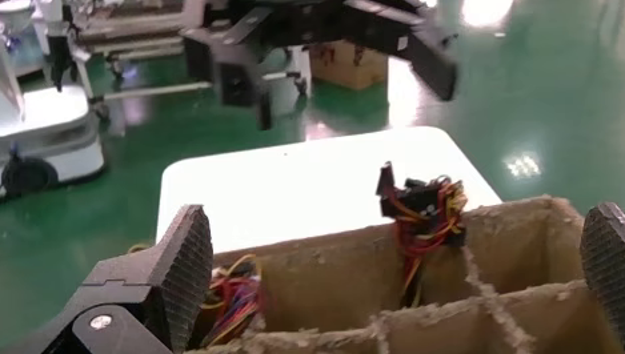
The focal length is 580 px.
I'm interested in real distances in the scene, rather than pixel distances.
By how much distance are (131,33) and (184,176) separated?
1963 millimetres

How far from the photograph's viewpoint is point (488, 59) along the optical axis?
3.504m

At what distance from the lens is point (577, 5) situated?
4278mm

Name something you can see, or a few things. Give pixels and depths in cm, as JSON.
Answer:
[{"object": "box", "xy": [428, 337], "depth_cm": 44.2}]

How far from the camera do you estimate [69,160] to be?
2.518 meters

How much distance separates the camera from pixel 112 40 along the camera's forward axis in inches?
113.10

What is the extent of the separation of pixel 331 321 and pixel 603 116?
2.679 meters

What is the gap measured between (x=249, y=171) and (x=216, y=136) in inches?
70.81

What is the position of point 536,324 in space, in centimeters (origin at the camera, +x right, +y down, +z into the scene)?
(17.7, 11.7, 44.5)

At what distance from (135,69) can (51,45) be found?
1603mm

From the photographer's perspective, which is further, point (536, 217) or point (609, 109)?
point (609, 109)

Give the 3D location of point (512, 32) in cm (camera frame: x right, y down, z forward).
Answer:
(136.3, -98.3, 388.0)

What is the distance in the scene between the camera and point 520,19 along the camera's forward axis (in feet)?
13.415

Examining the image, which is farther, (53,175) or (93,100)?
(93,100)

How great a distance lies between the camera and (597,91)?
9.835 ft

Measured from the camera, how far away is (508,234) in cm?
51.5

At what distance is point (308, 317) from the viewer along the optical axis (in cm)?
52.1

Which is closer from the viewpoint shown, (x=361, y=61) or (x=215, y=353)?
(x=215, y=353)
